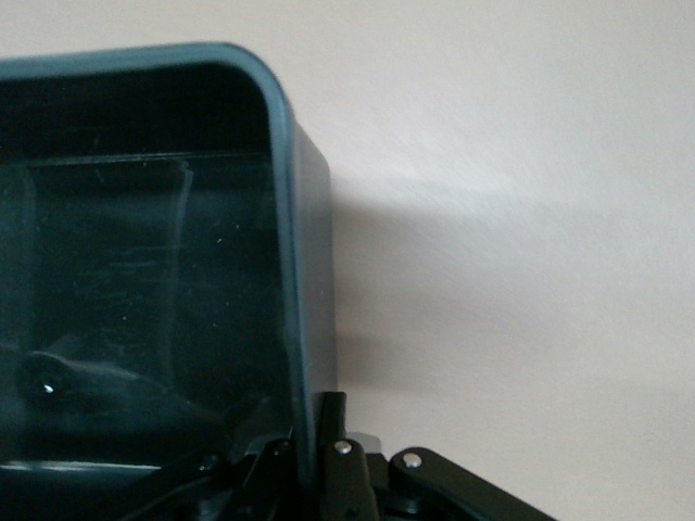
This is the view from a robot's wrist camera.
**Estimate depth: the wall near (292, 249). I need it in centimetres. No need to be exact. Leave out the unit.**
9

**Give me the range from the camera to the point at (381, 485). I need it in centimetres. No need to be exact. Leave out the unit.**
11

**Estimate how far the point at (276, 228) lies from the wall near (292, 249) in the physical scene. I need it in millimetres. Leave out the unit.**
119

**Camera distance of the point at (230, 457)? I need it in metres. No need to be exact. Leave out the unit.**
0.23

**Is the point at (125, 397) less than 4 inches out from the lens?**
no

